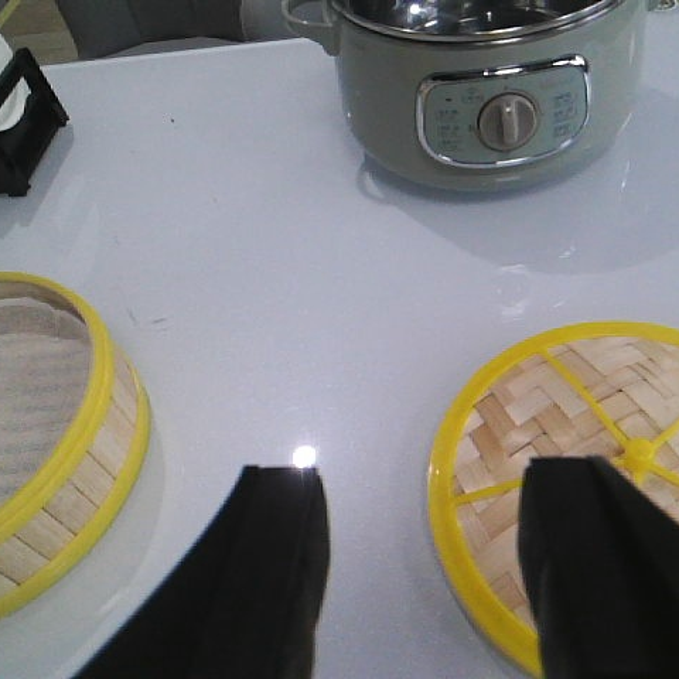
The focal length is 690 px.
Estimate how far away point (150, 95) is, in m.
0.72
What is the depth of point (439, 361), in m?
0.47
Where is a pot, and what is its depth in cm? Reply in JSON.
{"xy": [473, 95], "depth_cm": 46.8}
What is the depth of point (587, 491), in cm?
10.0
